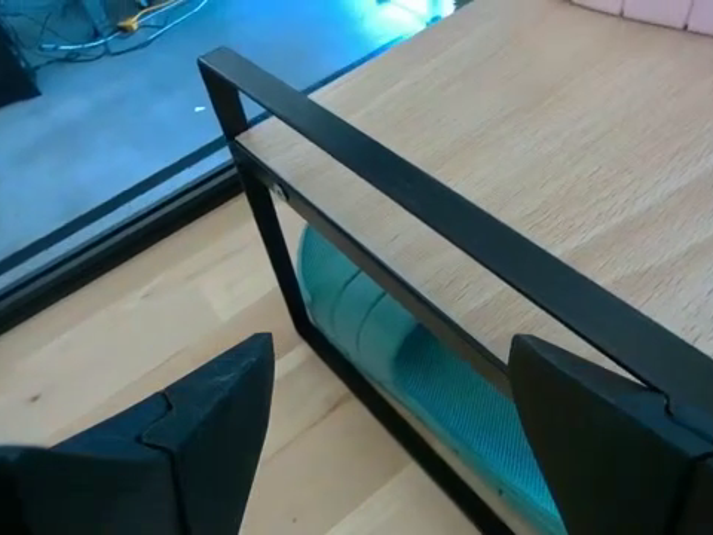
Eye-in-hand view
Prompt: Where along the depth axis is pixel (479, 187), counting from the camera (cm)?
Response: The depth is 16.5 cm.

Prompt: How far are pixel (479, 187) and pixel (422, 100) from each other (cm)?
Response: Straight line: 5.5 cm.

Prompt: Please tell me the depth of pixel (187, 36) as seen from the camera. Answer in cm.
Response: About 202.9 cm from the camera.

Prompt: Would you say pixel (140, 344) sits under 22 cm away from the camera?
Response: No.

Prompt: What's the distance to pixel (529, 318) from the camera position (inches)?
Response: It's about 5.2 in away.

